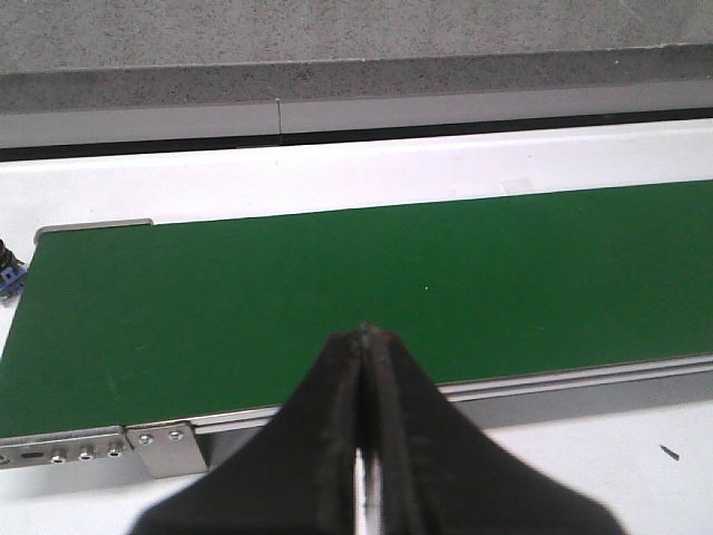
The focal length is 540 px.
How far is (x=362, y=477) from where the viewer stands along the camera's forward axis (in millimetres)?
105

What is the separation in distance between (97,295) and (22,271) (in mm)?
116

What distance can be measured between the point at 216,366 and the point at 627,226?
303 mm

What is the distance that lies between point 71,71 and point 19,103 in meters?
0.062

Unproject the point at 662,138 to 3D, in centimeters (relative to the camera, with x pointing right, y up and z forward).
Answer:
(32.4, 11.1, 58.6)

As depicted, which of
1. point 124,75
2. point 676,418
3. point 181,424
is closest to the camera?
point 181,424

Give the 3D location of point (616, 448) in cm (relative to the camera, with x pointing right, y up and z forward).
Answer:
(16.9, -13.4, 36.0)

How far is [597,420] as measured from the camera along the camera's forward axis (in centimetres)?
37.3

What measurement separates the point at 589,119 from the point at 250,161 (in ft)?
1.210

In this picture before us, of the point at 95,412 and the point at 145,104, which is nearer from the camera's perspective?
the point at 95,412

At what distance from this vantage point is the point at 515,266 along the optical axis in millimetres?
373

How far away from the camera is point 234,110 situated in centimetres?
52.4

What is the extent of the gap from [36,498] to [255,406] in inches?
6.02

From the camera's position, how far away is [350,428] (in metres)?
0.084

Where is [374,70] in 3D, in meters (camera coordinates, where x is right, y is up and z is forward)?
(0.016, 0.159, 0.506)

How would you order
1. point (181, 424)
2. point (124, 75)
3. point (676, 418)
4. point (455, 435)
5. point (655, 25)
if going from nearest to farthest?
point (455, 435) < point (181, 424) < point (676, 418) < point (124, 75) < point (655, 25)

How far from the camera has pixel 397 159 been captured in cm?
54.9

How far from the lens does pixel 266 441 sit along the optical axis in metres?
0.075

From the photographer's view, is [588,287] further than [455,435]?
Yes

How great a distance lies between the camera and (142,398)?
0.303m

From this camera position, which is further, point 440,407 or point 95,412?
point 95,412

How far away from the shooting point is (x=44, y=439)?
28.5 centimetres

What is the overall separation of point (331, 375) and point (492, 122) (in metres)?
0.533
